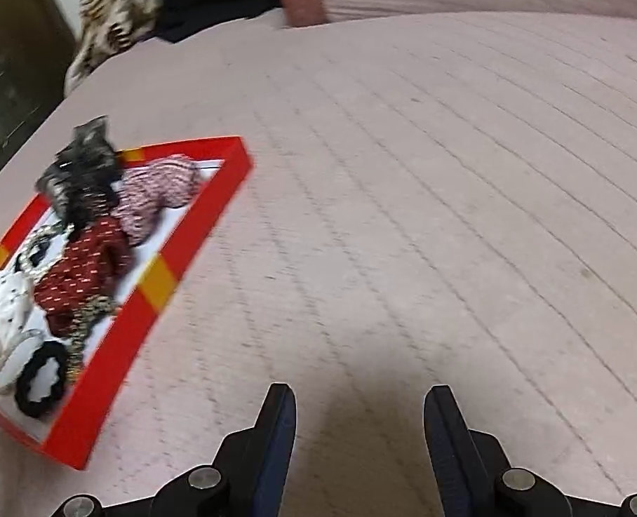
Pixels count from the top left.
For the surface at (499,88) versus the pink quilt @ (506,220), closer to the camera is the pink quilt @ (506,220).
For the surface at (36,280) versus the surface at (118,486), closer to the camera is the surface at (118,486).
For the surface at (624,290) versus the surface at (272,323), closer to the camera is the surface at (624,290).
For the surface at (571,254) versus the surface at (463,428), closer to the camera is the surface at (463,428).
The 3D distance between the surface at (272,323) and the pink quilt @ (506,220) comes to 6 in.
Measured point to point, the surface at (118,486) and the surface at (571,254) are 11 in apart.
